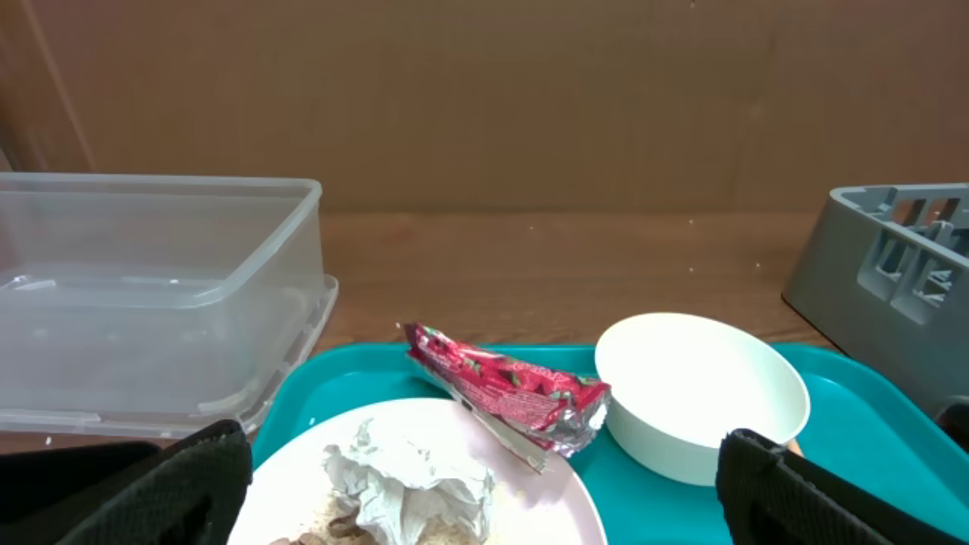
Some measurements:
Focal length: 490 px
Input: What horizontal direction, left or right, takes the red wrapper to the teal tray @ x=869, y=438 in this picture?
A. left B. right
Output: B
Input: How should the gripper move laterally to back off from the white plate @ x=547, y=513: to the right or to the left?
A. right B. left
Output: B
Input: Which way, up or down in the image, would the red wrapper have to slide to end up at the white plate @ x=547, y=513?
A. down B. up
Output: A
